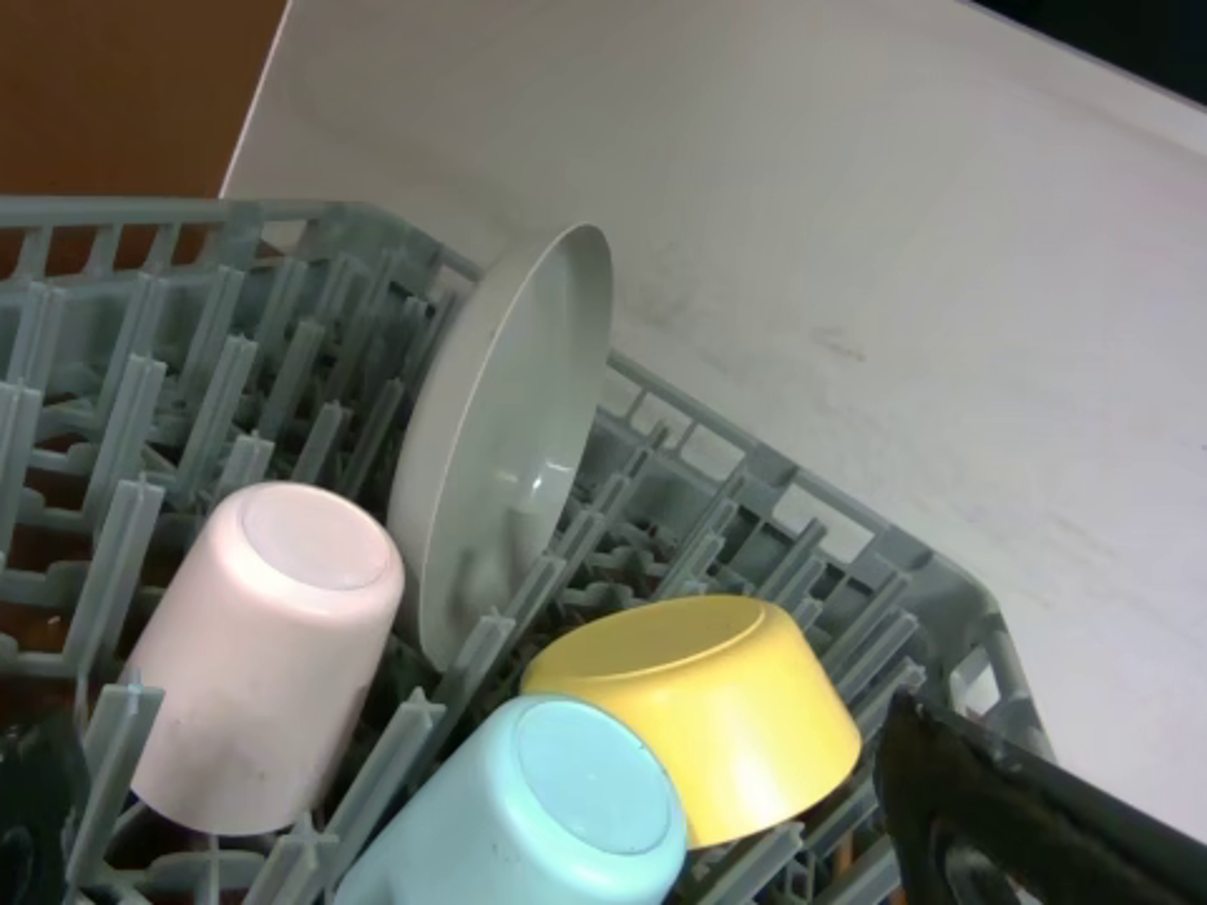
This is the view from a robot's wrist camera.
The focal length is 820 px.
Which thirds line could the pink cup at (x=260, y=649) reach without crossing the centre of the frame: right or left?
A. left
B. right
A. left
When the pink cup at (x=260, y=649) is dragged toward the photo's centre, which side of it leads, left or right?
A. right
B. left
A. right
